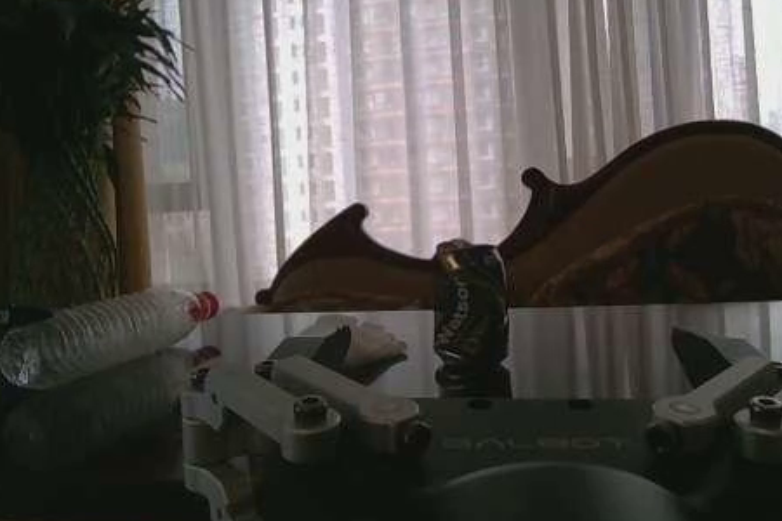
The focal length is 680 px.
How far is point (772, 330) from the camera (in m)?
0.593
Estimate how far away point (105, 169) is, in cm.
229.5
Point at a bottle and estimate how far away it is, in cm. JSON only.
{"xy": [99, 336], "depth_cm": 58.0}
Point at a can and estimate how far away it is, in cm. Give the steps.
Position in the image: (473, 303)
Edges: (471, 245), (471, 367)
Apparent size = 367 - 245 = 122 px
True size ≈ 9.5 cm
Depth = focal length × true size / apparent size = 680 × 9.5 / 122 = 53.0 cm
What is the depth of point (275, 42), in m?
2.748
